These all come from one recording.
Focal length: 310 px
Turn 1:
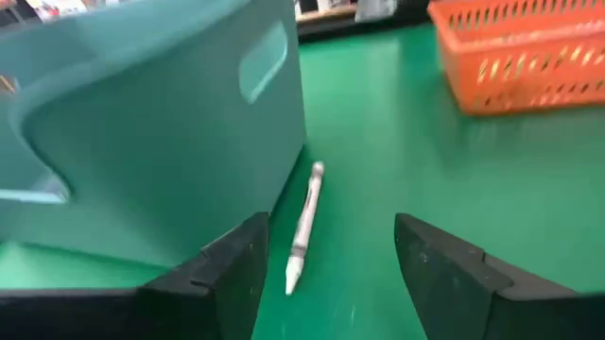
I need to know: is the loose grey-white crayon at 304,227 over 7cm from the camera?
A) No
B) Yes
B)
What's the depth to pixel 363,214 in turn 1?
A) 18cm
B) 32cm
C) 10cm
A)
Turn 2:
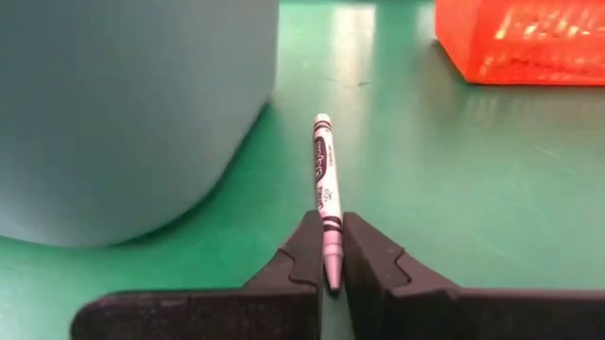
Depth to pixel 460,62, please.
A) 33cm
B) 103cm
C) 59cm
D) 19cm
D)
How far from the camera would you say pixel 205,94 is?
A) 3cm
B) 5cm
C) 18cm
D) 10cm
D)
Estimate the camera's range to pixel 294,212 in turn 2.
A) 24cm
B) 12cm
B)
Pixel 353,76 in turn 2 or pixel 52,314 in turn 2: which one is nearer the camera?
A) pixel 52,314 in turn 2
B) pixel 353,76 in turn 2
A)
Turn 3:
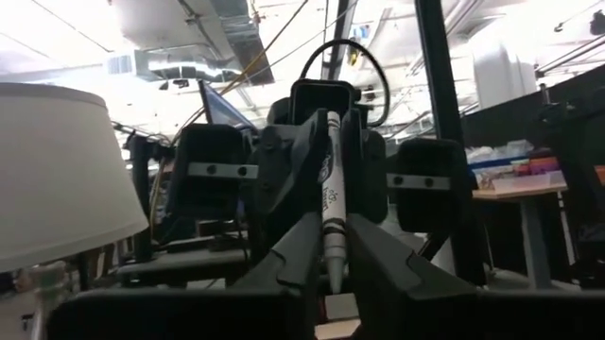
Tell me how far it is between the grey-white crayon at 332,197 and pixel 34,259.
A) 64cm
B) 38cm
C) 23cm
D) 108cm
B)
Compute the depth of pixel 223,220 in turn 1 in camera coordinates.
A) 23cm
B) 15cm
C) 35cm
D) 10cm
B)
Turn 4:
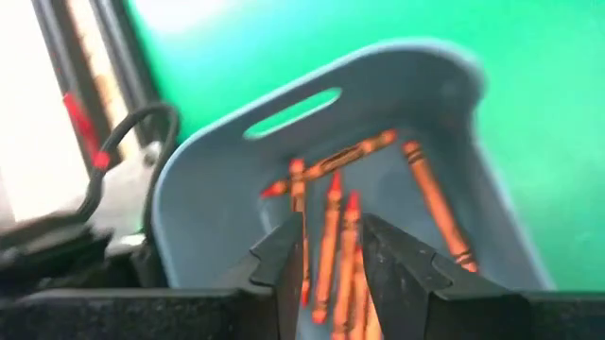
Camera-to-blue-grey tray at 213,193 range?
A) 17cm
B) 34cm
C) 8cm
A)
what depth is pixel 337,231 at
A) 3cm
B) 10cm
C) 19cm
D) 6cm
C)
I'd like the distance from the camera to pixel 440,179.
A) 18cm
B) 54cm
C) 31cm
A)
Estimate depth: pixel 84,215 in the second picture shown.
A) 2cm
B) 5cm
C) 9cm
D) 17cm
C)
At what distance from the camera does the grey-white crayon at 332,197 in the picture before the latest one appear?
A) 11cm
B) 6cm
A)
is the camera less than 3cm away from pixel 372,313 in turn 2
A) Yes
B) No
B)
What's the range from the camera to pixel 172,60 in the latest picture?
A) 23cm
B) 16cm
A)
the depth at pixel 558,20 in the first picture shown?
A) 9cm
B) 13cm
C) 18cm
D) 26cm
D)
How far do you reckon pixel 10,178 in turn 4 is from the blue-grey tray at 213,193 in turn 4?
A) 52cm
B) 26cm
B)
